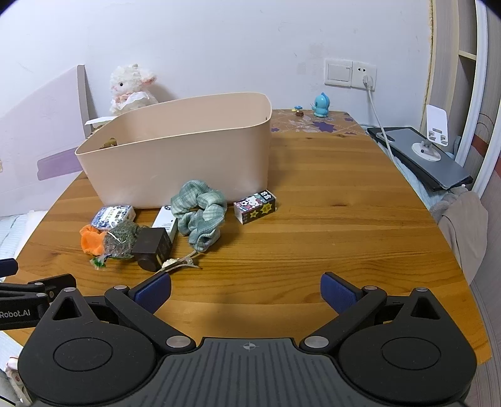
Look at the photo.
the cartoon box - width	1.2 inches
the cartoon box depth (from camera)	11.4 inches
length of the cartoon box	2.3 inches
